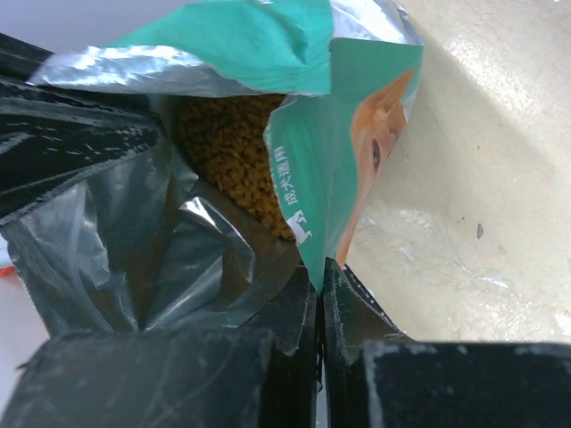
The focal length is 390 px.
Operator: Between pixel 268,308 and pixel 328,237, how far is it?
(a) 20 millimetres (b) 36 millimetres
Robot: (b) 36 millimetres
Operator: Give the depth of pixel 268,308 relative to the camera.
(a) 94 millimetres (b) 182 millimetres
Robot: (a) 94 millimetres
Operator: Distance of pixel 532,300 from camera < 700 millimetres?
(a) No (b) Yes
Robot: (b) Yes
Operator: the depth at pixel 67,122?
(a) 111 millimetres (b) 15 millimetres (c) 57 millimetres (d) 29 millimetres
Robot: (a) 111 millimetres
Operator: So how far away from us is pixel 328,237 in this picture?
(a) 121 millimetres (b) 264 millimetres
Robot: (a) 121 millimetres
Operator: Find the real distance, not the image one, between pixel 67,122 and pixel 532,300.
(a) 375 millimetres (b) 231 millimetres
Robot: (a) 375 millimetres
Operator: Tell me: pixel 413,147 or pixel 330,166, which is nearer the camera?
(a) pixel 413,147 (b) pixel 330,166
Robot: (b) pixel 330,166
